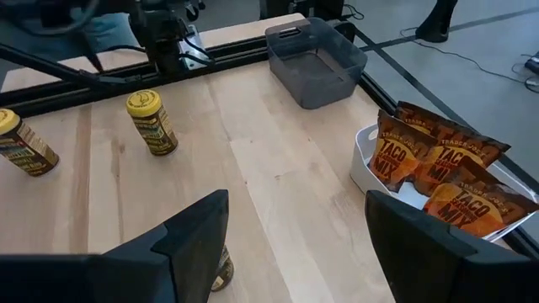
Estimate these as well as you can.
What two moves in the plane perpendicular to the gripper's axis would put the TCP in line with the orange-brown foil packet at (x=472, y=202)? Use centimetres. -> 22.3 cm right / 10.8 cm down
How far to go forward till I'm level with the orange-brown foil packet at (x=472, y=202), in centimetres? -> 17.6 cm
